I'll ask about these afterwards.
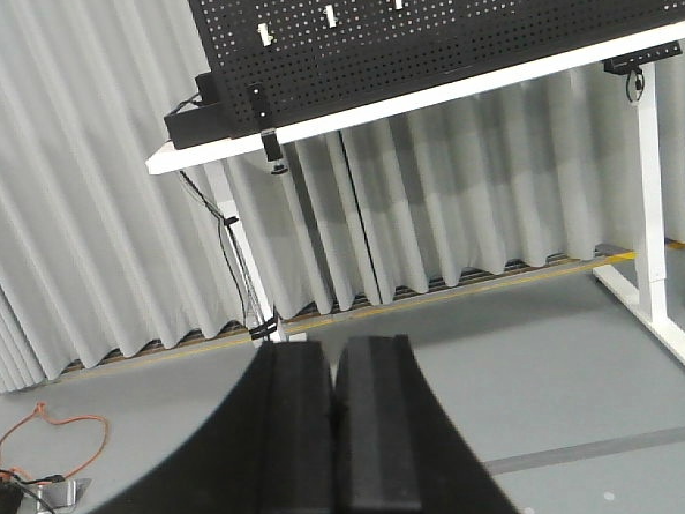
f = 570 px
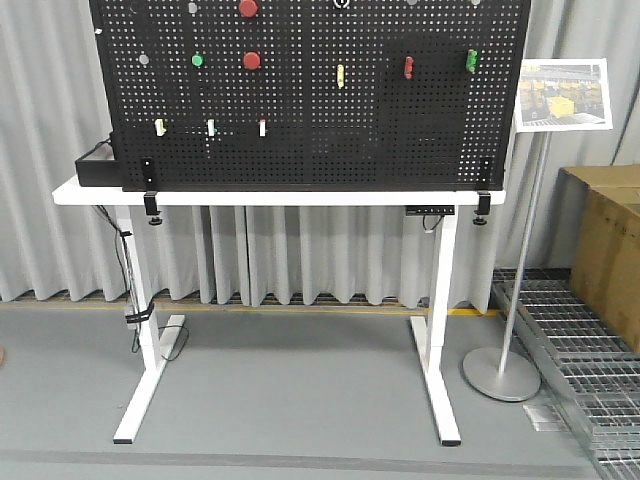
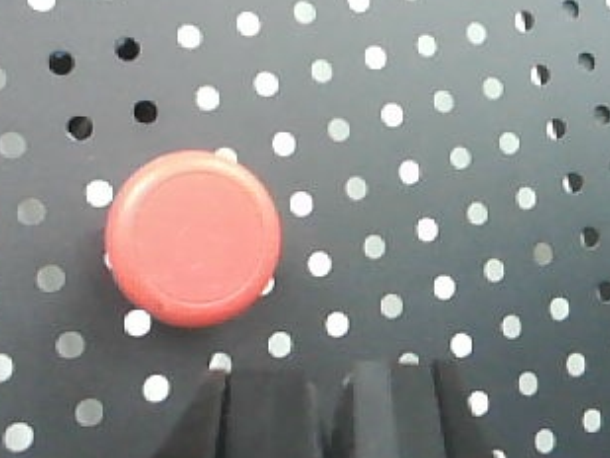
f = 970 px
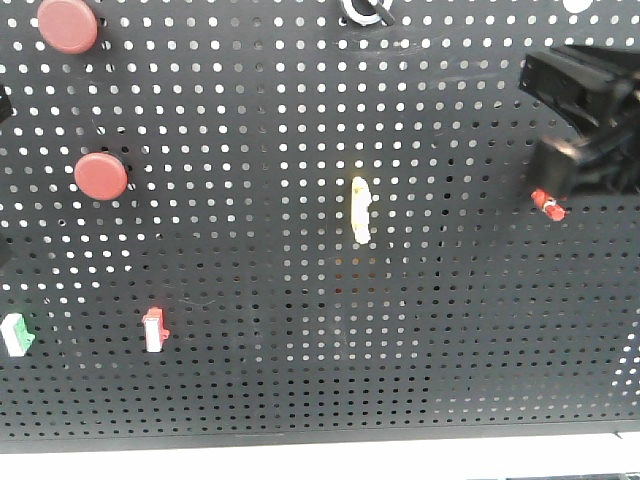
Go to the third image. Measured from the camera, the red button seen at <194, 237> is 0.21 m away.
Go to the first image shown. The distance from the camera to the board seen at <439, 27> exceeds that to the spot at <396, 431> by 0.97 m.
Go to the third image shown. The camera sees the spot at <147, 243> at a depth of 0.21 m.
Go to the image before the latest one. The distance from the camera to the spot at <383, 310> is 0.26 m.
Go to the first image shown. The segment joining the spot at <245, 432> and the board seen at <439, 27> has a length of 1.09 m.
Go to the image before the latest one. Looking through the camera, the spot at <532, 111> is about 0.27 m away.
